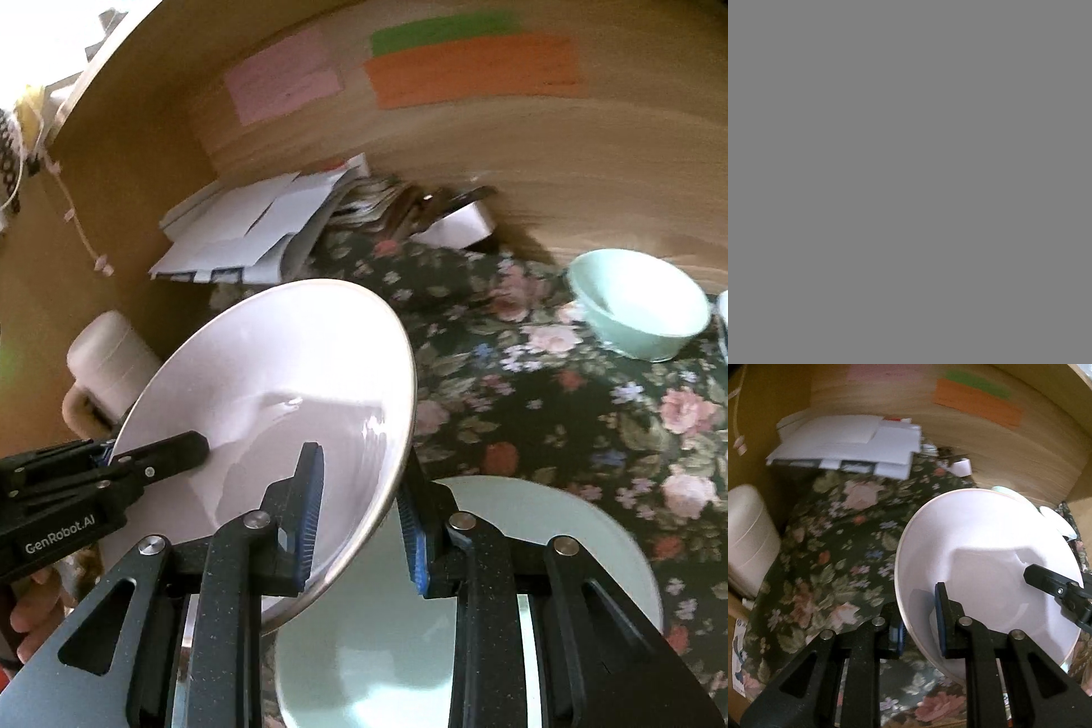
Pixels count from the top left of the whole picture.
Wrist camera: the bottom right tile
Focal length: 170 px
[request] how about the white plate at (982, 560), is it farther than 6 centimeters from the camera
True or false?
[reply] True.
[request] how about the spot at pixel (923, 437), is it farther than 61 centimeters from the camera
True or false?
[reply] False.
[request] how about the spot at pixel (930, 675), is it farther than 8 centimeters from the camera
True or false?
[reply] True.
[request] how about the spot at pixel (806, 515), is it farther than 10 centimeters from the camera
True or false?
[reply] True.
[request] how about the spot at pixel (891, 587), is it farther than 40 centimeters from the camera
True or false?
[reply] False.
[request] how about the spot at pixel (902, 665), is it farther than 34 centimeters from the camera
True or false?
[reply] False.
